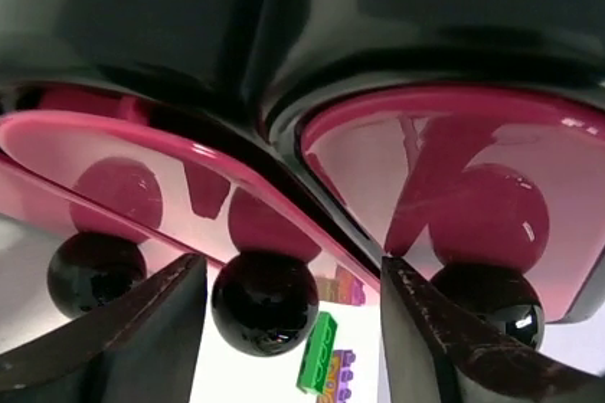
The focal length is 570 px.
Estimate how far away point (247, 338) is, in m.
0.153
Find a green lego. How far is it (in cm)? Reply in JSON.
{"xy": [320, 343], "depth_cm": 45.9}
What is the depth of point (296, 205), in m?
0.109
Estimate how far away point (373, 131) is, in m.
0.079
